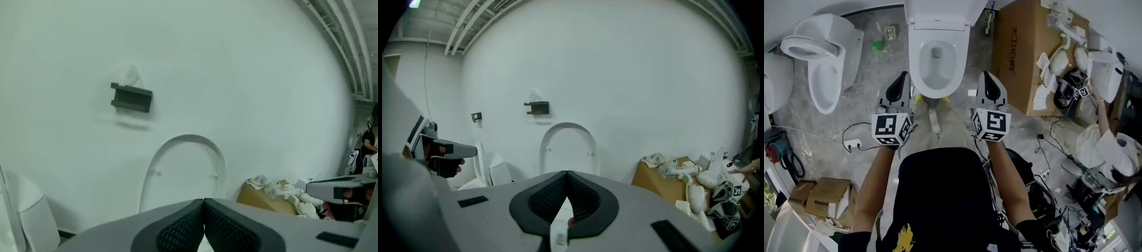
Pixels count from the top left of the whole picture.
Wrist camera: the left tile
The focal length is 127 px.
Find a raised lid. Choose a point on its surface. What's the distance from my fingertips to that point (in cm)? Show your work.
Where the fingertips would meet: pixel (207, 197), depth ≈ 11.0 cm
Raised lid: pixel (181, 170), depth ≈ 50.1 cm
Forward = object depth − fingertip depth = 50.1 − 11.0 = 39.1 cm
Right of the fingertips ≈ -7.6 cm
Down from the fingertips ≈ 7.6 cm
Straight-line distance = √(forward² + right² + down²) = √(39.1² + (-7.6)² + 7.6²) = 40.6 cm
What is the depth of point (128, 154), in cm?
57.3
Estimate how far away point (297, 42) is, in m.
0.743
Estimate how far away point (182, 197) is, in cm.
50.8
